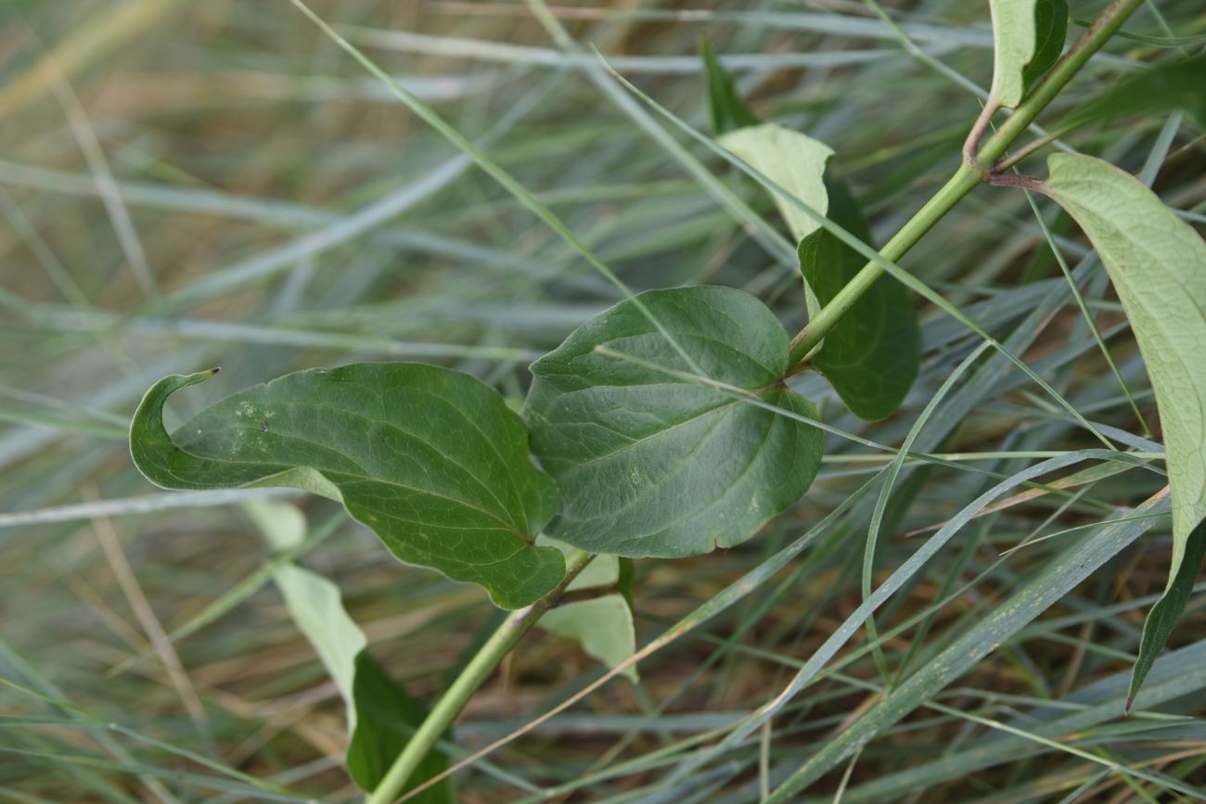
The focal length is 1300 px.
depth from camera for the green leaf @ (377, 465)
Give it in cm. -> 24.5 cm
